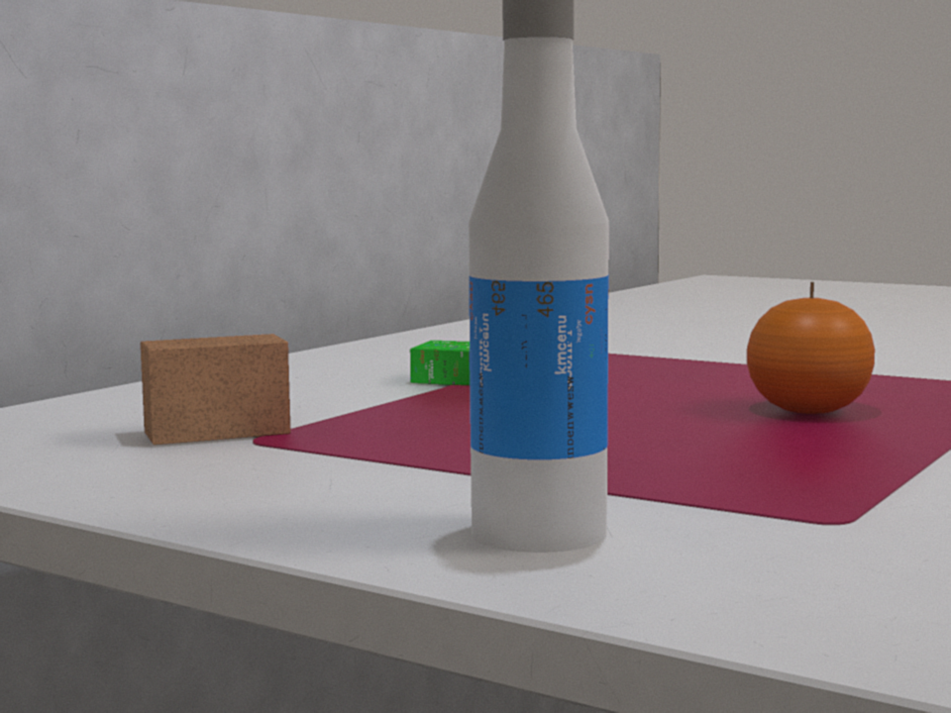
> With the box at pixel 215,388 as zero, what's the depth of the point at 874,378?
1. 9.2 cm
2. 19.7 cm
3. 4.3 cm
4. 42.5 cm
2
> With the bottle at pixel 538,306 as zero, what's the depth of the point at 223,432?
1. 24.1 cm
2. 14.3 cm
1
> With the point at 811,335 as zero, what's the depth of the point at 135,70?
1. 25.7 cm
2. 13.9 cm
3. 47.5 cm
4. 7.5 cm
1
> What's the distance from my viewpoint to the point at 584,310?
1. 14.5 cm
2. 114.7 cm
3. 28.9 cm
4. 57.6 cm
4
